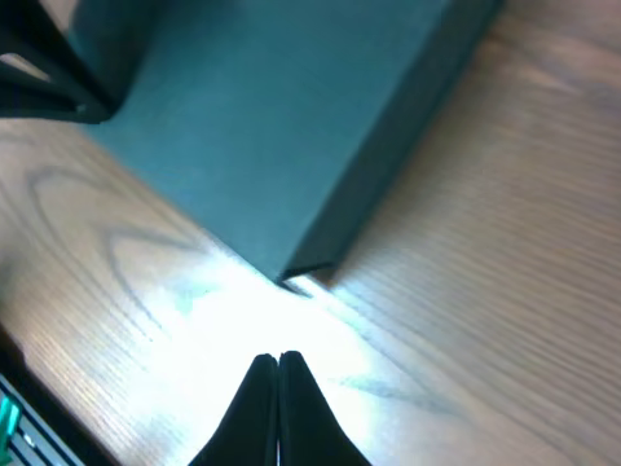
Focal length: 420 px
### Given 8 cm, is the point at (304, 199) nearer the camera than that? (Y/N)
N

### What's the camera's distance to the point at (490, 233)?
24.0 cm

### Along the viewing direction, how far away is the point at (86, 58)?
23.4 cm

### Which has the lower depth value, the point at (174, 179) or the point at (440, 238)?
the point at (174, 179)

